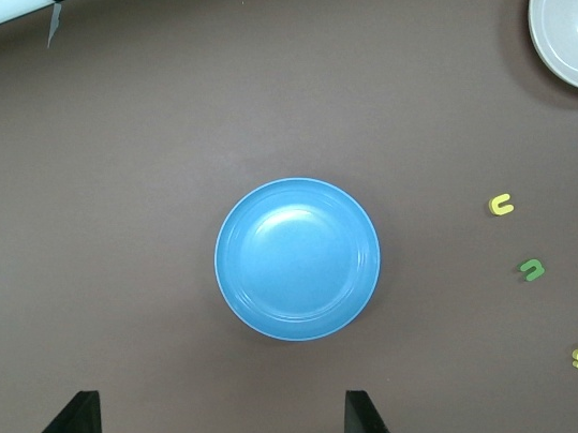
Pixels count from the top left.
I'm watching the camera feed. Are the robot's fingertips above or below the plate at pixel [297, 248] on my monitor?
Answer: In the photo, the robot's fingertips are below the plate at pixel [297, 248].
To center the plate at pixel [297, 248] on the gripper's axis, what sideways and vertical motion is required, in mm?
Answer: The planar move that aligns the end effector with the plate at pixel [297, 248] is 69 millimeters right and 24 millimeters up.
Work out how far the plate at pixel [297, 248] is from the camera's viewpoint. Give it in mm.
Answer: The plate at pixel [297, 248] has a depth from the camera of 518 millimeters.
